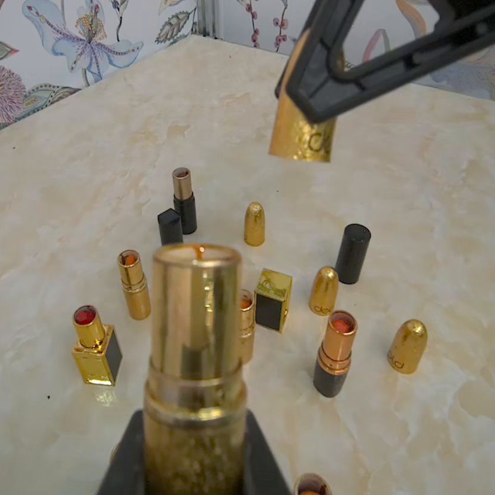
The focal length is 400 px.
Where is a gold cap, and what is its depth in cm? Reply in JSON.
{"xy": [254, 216], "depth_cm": 36.4}
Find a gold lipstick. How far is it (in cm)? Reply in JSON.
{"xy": [194, 388], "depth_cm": 7.2}
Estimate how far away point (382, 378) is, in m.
0.28
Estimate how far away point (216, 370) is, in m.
0.07
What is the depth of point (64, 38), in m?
0.65
